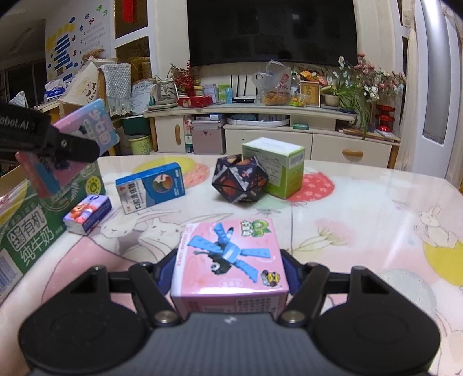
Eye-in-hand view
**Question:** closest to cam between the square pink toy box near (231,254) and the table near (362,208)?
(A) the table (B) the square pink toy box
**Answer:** B

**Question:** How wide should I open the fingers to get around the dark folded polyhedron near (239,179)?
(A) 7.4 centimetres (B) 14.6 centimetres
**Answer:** A

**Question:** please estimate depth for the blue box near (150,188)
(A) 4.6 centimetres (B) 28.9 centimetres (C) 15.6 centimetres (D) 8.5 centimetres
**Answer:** B

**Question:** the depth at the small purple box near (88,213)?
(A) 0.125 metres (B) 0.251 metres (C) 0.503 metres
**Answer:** B

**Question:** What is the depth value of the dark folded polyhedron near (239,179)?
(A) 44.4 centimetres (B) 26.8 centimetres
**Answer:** B

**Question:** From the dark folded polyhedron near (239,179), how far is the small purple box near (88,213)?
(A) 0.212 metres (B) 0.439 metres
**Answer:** A

